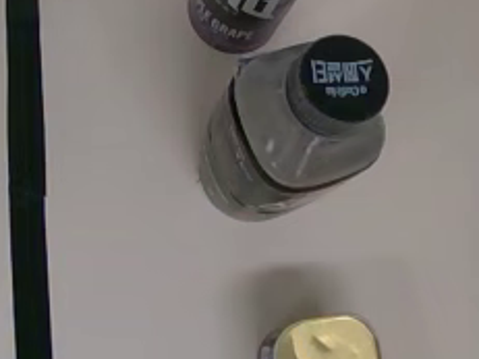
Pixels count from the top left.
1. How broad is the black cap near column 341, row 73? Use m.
roughly 0.039 metres
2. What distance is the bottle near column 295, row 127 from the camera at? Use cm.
roughly 34.2 centimetres
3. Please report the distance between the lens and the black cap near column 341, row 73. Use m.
roughly 0.330 metres
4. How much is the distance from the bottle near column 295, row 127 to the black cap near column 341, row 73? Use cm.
roughly 3.1 centimetres
